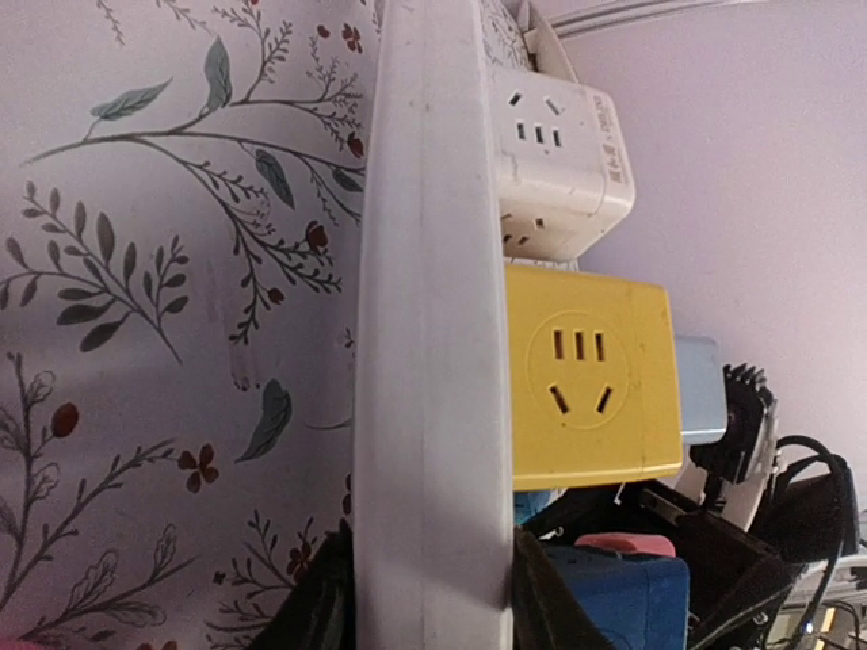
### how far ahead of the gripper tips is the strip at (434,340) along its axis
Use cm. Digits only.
1.3

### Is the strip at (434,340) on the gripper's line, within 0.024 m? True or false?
False.

